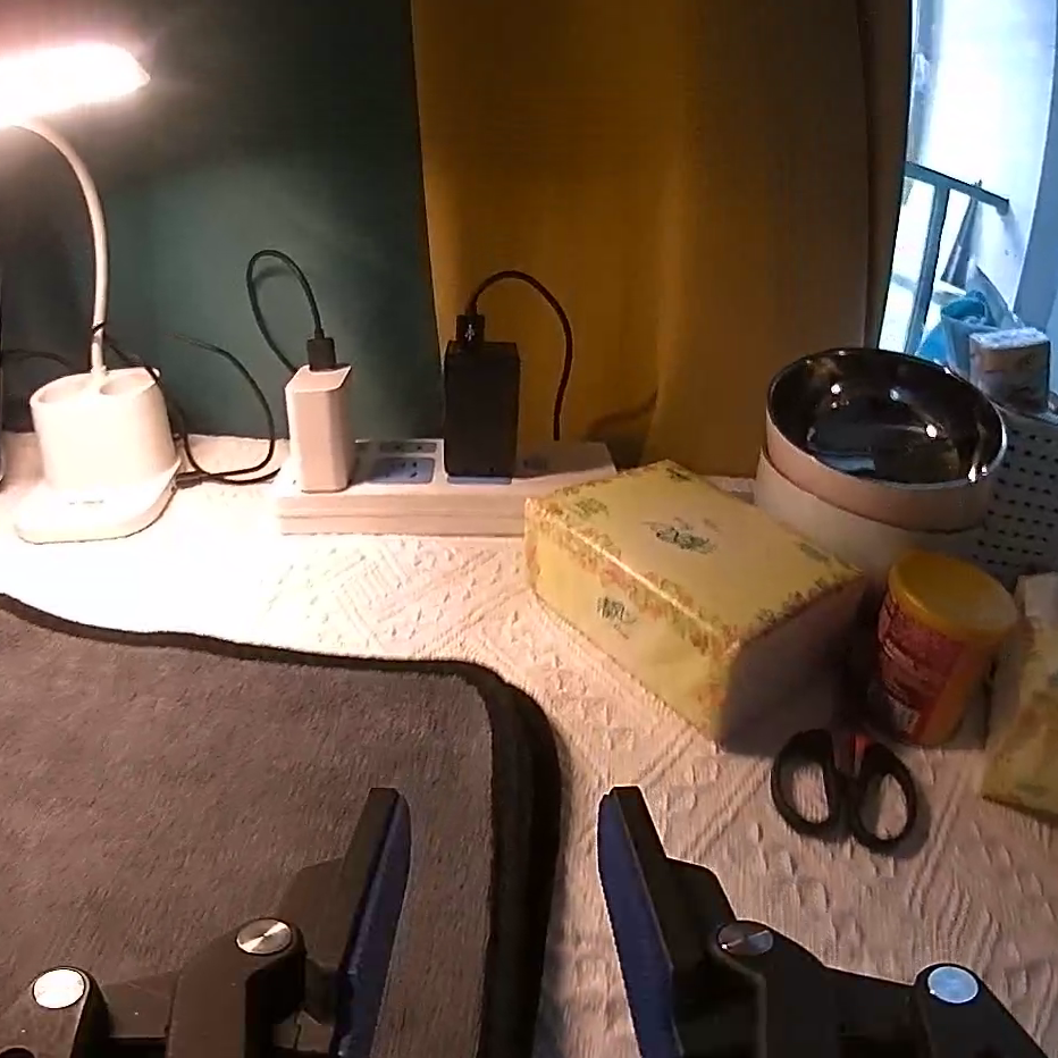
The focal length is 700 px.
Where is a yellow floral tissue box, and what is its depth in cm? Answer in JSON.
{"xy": [711, 604], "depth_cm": 24.2}
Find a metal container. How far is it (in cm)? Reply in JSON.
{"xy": [881, 435], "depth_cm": 30.1}
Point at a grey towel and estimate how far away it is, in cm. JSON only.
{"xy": [42, 794], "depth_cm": 20.5}
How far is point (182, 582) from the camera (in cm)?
32.8
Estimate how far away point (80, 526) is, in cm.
35.3
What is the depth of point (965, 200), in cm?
155.5
